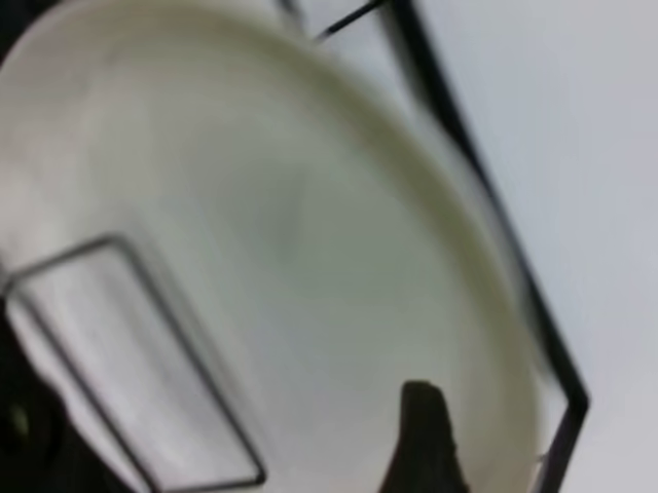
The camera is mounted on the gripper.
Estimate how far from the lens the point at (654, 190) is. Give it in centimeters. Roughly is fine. 24
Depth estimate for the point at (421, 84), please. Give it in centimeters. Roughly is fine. 26
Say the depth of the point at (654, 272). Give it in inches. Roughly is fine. 10
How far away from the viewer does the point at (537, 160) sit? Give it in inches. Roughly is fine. 10
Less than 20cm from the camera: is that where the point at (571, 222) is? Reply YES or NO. NO
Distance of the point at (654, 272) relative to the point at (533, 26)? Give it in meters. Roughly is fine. 0.11
